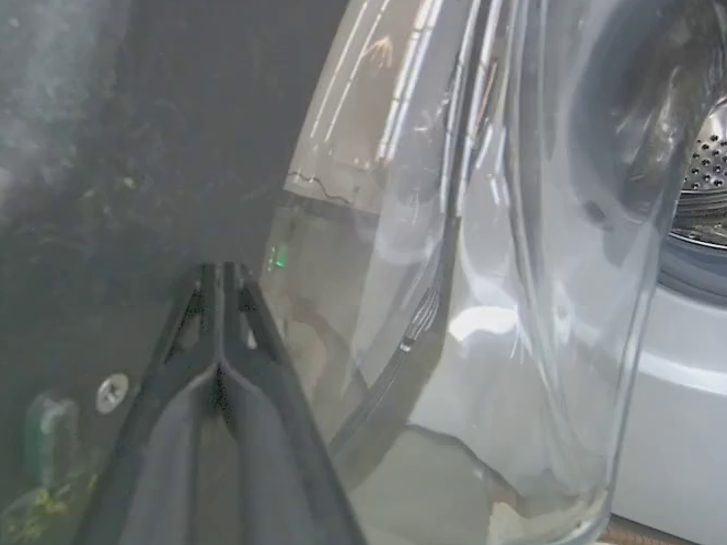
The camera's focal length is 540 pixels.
From the lens, the spot at (637, 483) is about 65.1 centimetres away.
From the lens, the spot at (653, 467) is about 63.4 centimetres away.
From the lens, the spot at (707, 470) is about 61.8 centimetres away.
From the lens, the spot at (713, 386) is about 57.0 centimetres away.
From the lens, the spot at (724, 152) is about 77.9 centimetres away.
From the lens, the spot at (652, 384) is about 57.9 centimetres away.
The spot at (679, 509) lies at roughly 65.7 centimetres from the camera.
Measured point to point, the spot at (652, 384) and the spot at (637, 483) are 13.9 centimetres apart.
